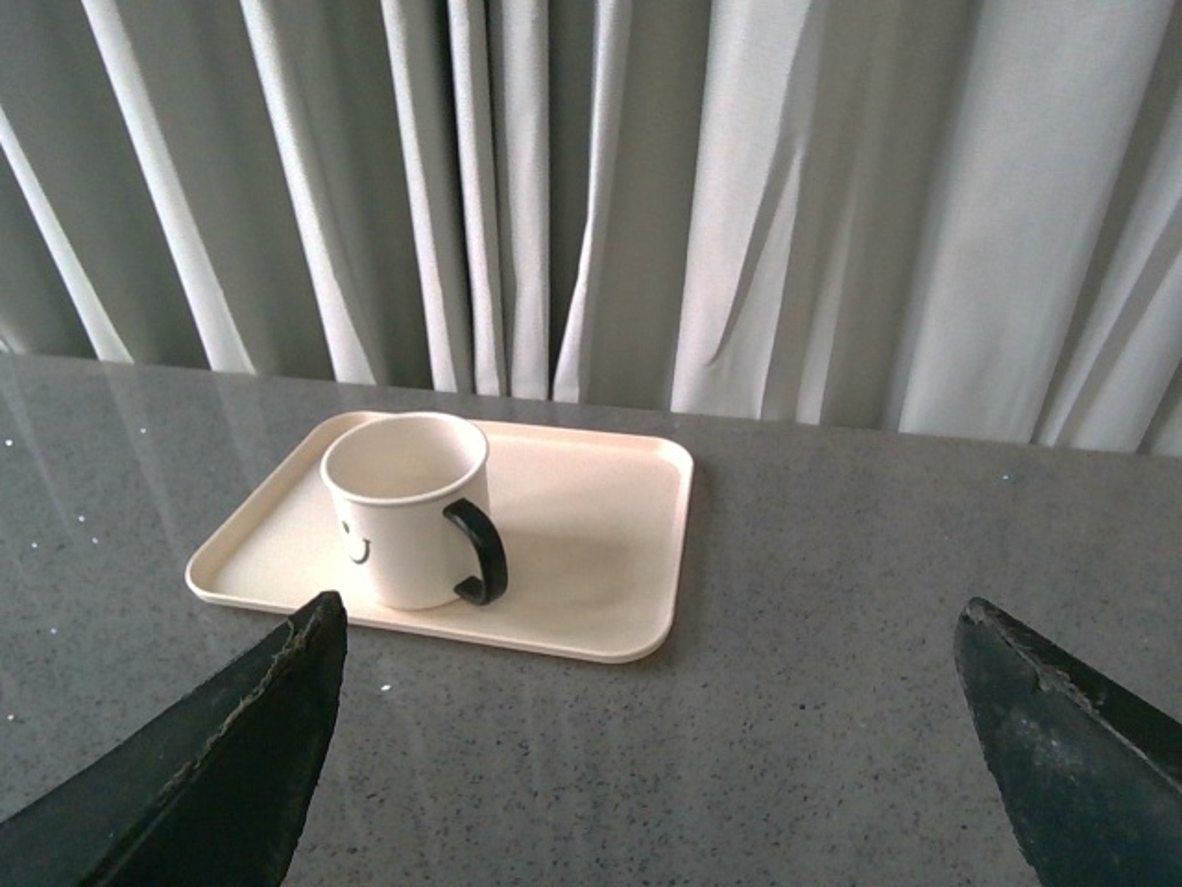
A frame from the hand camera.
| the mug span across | 82 millimetres |
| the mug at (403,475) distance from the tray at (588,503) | 133 millimetres |
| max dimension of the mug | 121 millimetres |
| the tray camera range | 528 millimetres |
